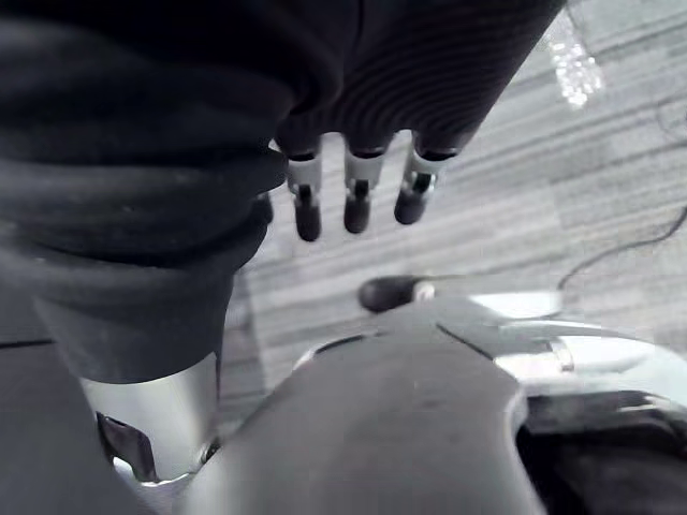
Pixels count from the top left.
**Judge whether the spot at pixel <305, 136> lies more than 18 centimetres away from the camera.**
No

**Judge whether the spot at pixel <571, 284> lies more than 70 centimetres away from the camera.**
No

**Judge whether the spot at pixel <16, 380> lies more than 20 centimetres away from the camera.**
Yes

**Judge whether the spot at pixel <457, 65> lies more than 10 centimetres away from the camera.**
No

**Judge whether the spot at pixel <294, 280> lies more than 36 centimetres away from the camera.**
Yes

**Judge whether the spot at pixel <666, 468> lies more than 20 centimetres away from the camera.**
No

